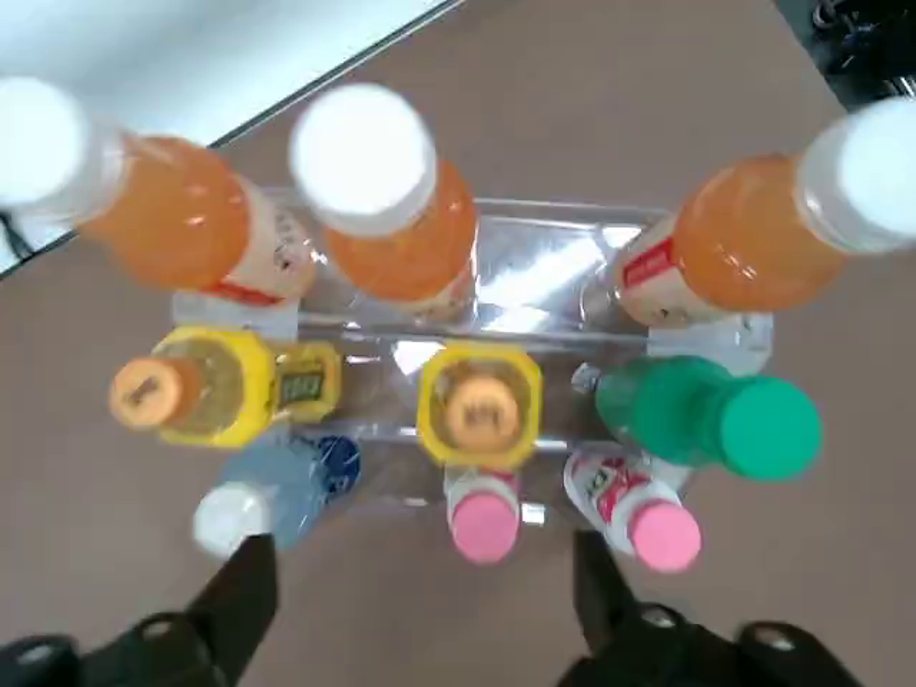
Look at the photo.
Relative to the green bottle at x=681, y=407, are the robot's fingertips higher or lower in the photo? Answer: lower
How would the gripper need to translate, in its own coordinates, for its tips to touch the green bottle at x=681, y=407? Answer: right: 12.4 cm, up: 0.7 cm, forward: 13.6 cm
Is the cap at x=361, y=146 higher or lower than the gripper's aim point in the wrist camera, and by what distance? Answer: up: 10.9 cm
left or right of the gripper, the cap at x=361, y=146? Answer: left
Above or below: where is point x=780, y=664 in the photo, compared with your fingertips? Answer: below
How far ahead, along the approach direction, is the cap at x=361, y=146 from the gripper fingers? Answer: approximately 0.7 cm
